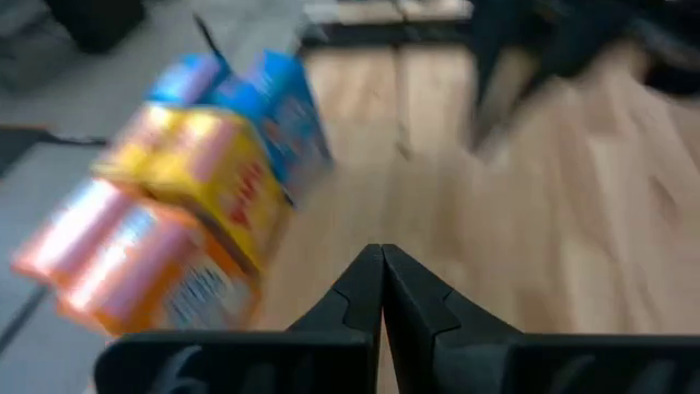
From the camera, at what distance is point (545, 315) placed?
0.290 meters

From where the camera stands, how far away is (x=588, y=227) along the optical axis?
33.1 cm

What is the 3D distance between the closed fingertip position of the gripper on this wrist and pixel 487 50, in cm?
11.7

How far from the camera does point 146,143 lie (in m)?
0.239

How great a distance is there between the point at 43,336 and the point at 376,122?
1.582m

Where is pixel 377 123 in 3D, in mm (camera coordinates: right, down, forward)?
(29, -87, 400)

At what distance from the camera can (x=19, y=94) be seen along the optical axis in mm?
2363

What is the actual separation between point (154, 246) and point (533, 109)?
433mm

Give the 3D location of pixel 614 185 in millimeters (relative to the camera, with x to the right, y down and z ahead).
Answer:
(263, -15, 353)

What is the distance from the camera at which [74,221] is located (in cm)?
20.7

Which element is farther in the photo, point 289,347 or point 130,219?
point 130,219

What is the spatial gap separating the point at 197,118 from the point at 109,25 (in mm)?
2991

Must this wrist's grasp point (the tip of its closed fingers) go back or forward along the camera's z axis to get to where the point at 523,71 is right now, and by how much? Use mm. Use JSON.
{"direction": "forward", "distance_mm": 52}

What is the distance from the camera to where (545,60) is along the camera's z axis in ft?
0.523

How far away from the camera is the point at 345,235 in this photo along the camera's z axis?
1.046 ft

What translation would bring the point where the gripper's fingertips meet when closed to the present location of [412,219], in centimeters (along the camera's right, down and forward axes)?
(5.3, 0.1, 26.0)

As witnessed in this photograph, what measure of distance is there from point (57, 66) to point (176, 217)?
10.609 ft

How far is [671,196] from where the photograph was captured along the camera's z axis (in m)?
0.336

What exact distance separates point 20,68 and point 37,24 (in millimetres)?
476

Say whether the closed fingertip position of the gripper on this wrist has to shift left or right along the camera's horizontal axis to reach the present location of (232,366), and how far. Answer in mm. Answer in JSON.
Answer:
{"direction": "left", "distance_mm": 22}

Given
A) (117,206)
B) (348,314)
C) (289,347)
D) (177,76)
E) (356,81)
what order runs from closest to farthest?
(289,347)
(348,314)
(117,206)
(177,76)
(356,81)

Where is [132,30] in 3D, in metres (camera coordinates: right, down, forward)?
(-1.647, -1.279, 2.632)

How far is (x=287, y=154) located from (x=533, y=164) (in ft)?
0.876

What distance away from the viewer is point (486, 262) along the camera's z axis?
0.327 metres

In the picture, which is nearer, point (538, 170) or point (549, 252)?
point (549, 252)

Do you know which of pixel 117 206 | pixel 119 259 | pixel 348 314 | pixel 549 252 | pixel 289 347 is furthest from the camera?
pixel 549 252

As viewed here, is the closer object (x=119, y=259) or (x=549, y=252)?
(x=119, y=259)
